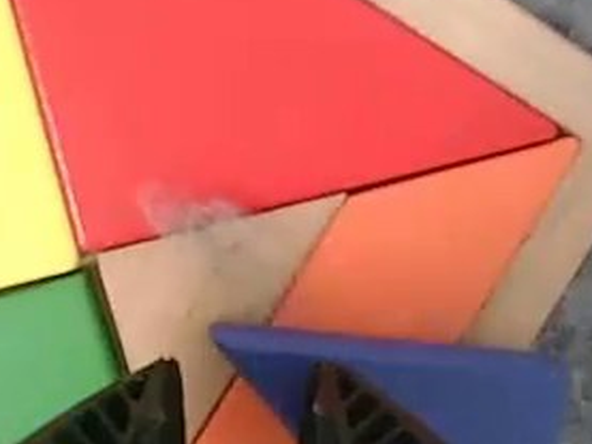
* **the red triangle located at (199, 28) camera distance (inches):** 5.1
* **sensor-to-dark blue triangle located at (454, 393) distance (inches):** 5.3
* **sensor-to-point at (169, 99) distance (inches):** 5.1
